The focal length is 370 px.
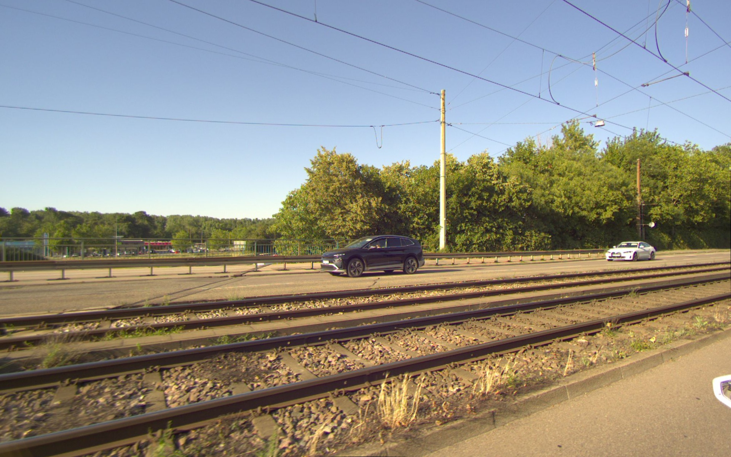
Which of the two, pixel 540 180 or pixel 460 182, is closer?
pixel 460 182

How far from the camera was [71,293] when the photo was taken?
29.9 ft

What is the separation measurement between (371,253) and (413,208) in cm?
1539

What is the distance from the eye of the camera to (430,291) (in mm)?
9035

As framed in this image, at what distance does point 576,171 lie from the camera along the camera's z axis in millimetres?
43160

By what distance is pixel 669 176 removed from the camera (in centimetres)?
5345

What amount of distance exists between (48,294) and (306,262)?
10.7 metres

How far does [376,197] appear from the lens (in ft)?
87.1

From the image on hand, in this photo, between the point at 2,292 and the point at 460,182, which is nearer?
the point at 2,292

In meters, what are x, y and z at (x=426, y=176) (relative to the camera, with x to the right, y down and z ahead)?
(4.77, -4.35, 30.75)

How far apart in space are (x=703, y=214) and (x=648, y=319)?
6893 cm

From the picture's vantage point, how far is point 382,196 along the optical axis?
28994mm

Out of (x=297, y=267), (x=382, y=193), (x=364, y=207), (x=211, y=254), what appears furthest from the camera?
(x=382, y=193)

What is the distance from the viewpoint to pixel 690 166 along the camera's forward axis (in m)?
51.7

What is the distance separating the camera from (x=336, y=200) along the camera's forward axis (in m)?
28.0

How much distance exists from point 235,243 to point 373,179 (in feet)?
41.0

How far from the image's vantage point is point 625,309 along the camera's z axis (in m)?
6.28

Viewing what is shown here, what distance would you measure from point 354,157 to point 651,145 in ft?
178

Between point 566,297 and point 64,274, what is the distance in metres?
15.4

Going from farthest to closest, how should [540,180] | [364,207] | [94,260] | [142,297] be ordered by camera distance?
1. [540,180]
2. [364,207]
3. [94,260]
4. [142,297]

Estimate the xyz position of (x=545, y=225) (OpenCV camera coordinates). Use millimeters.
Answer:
(17154, -525, 36302)

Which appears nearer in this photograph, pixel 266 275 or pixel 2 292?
pixel 2 292

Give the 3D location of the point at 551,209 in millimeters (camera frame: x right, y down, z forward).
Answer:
(18396, -2073, 37572)
